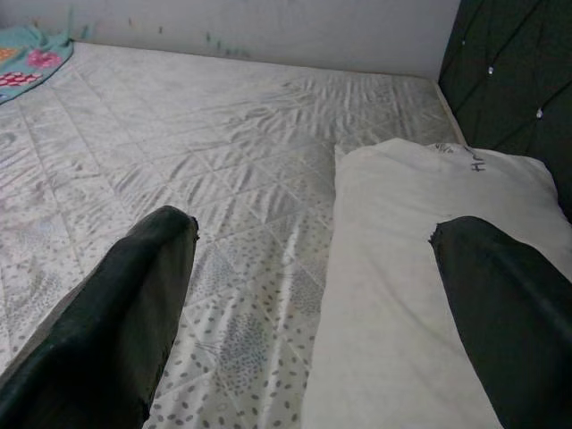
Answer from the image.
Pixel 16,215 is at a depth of 63.5 centimeters.
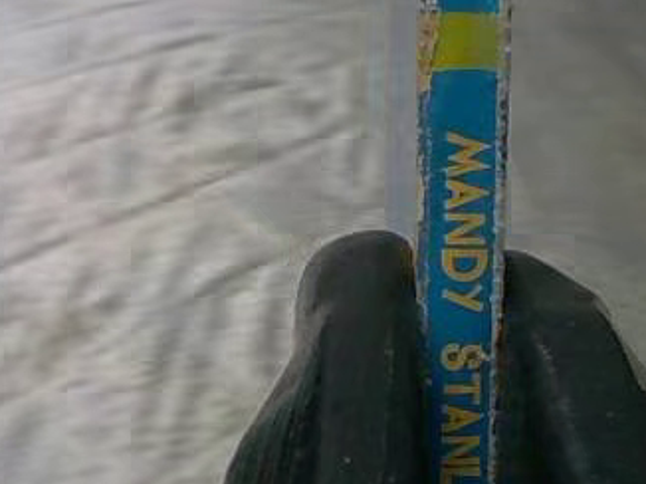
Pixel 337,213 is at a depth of 65.7 centimeters.
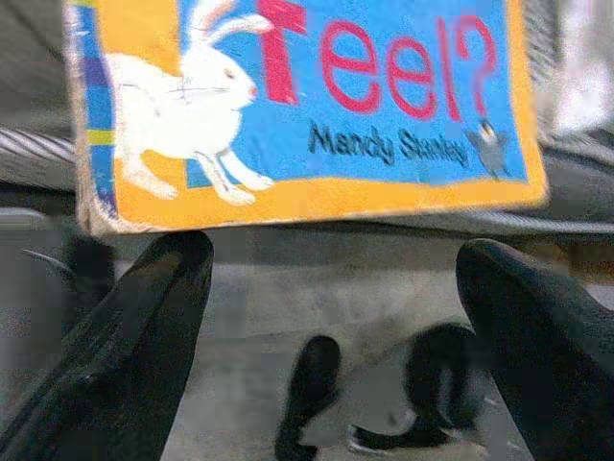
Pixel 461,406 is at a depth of 29.2 centimeters.
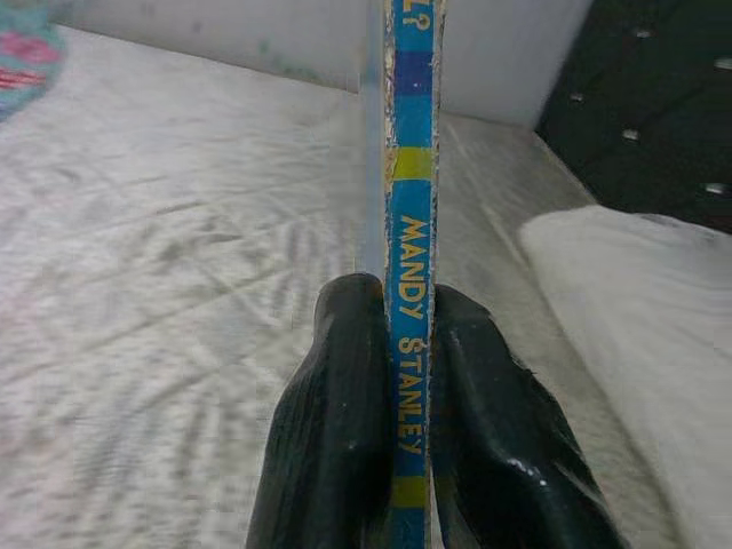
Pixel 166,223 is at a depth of 66.6 centimeters.
